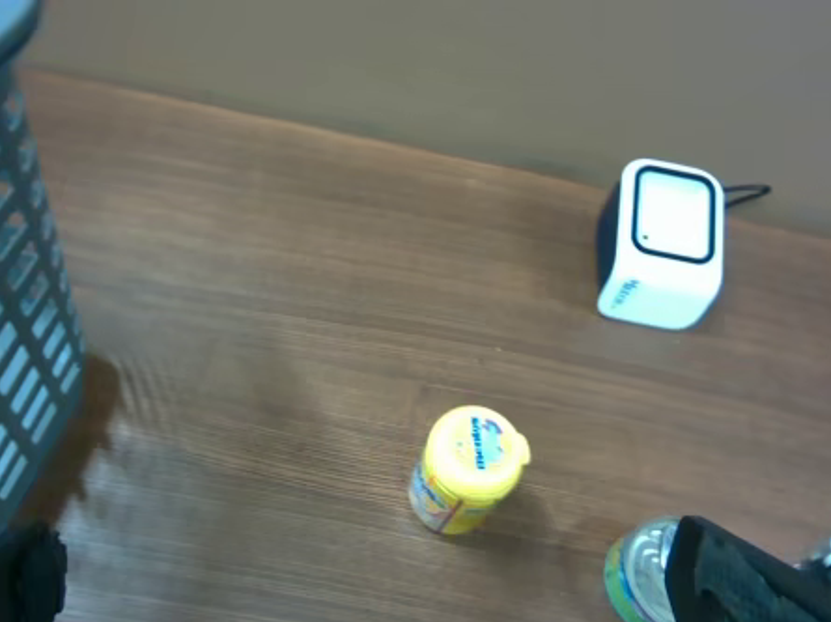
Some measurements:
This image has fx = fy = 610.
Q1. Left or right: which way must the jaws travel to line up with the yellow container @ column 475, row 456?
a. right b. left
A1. a

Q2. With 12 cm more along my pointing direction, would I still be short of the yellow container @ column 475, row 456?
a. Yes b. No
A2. a

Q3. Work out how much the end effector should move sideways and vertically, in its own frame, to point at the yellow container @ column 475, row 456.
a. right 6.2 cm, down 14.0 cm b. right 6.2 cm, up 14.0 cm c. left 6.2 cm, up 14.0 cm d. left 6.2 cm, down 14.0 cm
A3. a

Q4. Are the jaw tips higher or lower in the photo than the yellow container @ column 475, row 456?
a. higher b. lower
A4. b

